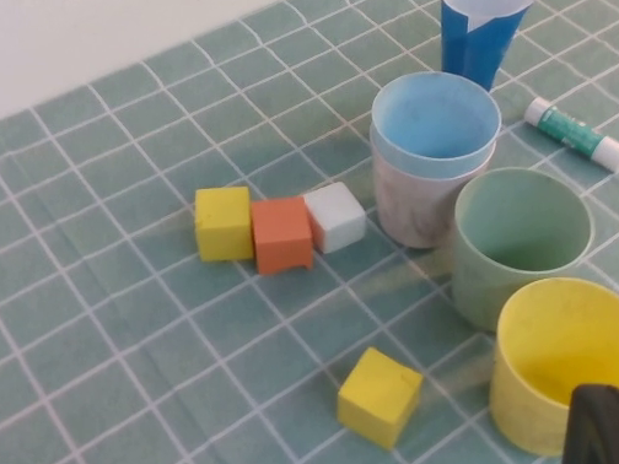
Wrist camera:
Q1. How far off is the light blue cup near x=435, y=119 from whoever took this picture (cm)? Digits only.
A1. 48.3

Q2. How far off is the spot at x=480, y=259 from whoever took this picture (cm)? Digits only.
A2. 40.8

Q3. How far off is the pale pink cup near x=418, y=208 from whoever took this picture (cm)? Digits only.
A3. 46.1

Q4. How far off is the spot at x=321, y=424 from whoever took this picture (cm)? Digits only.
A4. 42.7

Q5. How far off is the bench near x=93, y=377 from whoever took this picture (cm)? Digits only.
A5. 45.3

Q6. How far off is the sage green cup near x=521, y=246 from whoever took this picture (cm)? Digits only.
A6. 48.0

